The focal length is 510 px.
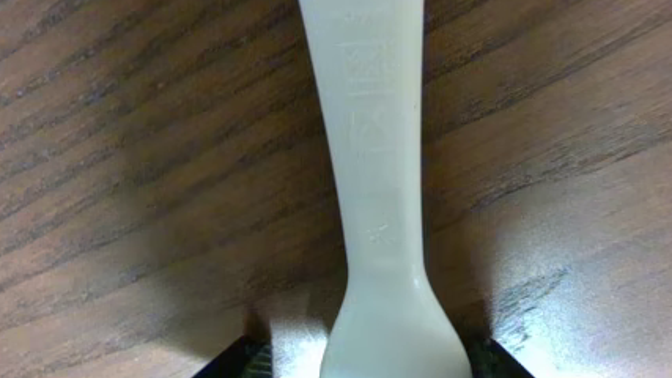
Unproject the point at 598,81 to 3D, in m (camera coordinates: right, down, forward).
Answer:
(0.039, -0.016, 0.074)

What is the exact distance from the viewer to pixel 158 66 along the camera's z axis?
0.259ft

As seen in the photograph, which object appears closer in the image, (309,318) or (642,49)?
(642,49)

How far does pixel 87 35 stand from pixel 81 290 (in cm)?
4.6

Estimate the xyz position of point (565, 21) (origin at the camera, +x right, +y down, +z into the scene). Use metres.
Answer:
(0.033, -0.024, 0.071)

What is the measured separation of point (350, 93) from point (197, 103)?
25mm

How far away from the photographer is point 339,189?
0.260ft

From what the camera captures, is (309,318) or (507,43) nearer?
(507,43)

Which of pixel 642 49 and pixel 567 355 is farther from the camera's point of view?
pixel 567 355

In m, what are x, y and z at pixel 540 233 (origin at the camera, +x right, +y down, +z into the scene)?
(0.035, 0.008, 0.084)

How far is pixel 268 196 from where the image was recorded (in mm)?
85

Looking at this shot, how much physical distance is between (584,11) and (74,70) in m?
0.08

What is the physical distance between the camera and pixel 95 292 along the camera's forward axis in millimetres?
95

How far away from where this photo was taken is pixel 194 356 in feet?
0.33

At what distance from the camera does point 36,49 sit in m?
0.08

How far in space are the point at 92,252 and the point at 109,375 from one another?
0.03 metres

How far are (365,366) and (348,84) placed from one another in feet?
0.15

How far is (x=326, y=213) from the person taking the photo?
0.282 ft

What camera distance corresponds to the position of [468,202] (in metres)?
0.08

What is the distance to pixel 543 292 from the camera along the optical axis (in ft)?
0.29
